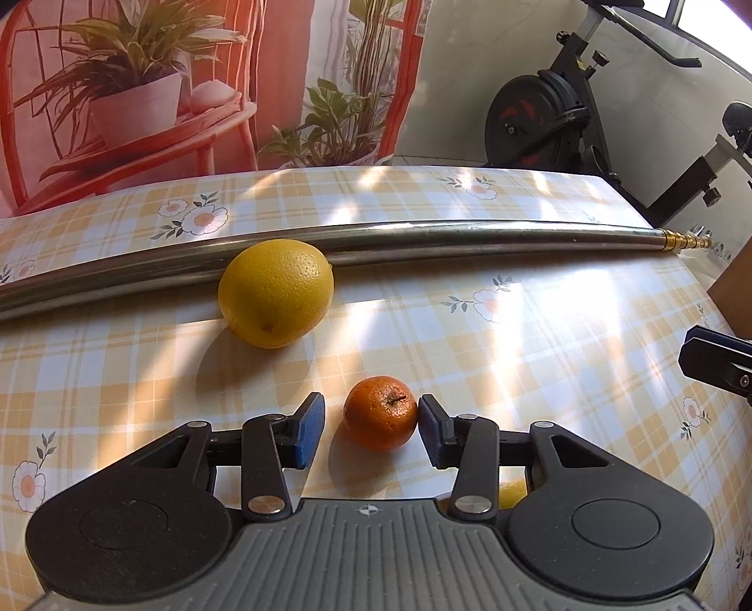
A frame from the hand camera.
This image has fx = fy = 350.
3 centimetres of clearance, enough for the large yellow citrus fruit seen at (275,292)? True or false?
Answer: false
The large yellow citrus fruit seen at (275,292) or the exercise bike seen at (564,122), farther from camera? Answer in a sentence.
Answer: Seen from the camera, of the large yellow citrus fruit seen at (275,292) and the exercise bike seen at (564,122) the further one is the exercise bike.
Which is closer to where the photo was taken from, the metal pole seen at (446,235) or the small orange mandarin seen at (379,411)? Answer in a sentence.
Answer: Comparing how far the metal pole seen at (446,235) and the small orange mandarin seen at (379,411) are from the camera, the nearer is the small orange mandarin.
